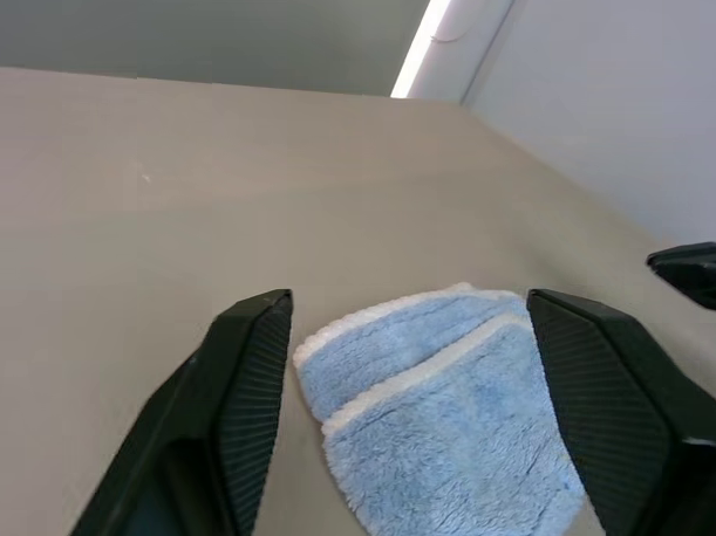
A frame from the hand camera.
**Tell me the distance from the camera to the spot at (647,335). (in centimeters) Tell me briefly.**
7.3 cm.

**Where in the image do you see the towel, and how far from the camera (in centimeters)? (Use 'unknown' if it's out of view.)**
(455,431), 22.2 cm

